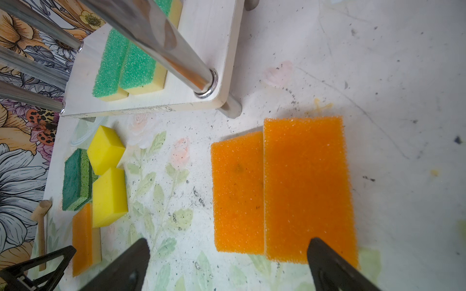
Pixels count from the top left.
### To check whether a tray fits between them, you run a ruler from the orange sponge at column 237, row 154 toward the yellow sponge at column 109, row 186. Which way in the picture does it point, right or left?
Left.

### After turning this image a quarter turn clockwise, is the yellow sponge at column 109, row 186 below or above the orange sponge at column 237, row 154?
Above.

